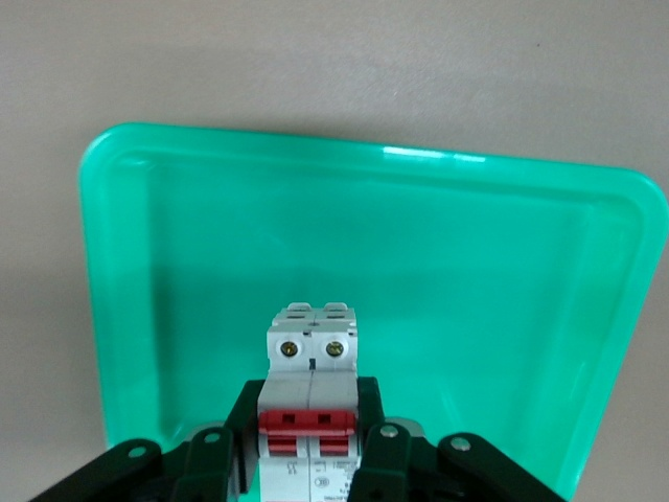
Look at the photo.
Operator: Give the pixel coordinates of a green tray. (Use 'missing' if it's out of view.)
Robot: x=167, y=241
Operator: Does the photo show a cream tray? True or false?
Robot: false
